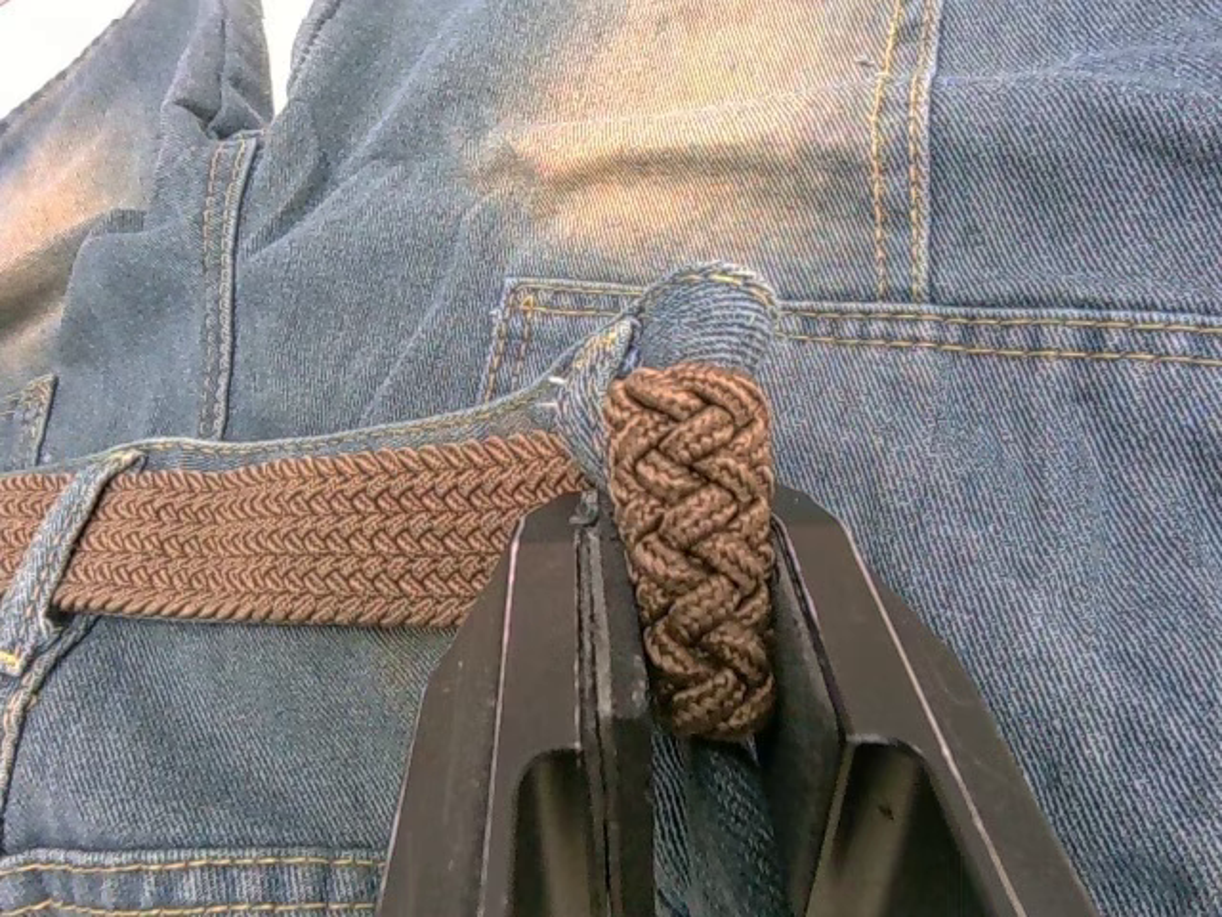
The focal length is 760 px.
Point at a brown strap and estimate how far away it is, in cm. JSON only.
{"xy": [690, 447], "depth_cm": 7.3}
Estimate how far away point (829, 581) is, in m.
0.068
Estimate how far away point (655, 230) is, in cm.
16.0
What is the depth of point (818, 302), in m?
0.136
